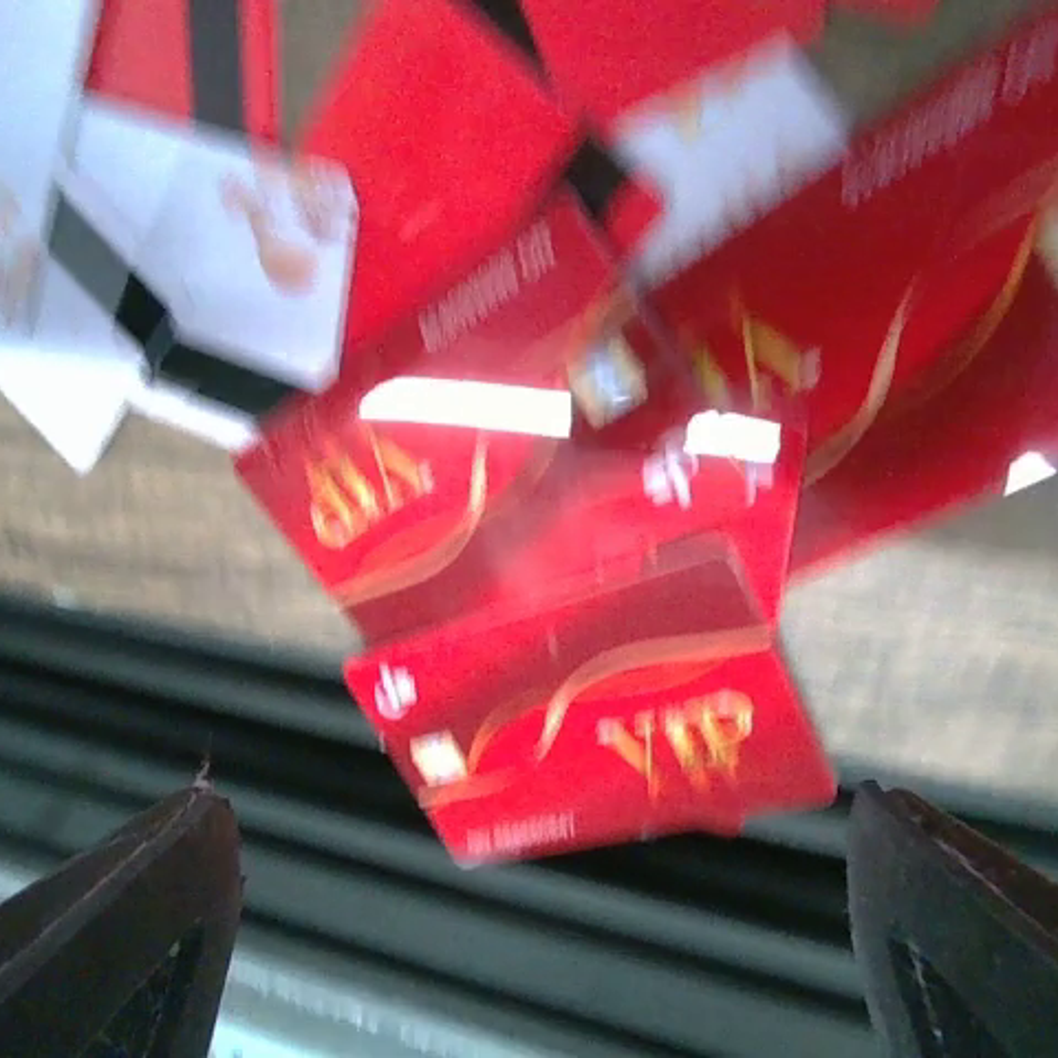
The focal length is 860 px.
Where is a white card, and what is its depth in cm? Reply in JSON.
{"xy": [726, 144], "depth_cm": 11.8}
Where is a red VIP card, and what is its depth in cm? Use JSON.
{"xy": [624, 710], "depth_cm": 16.2}
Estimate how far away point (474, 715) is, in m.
0.174
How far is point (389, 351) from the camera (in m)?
0.148
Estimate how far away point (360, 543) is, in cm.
16.6
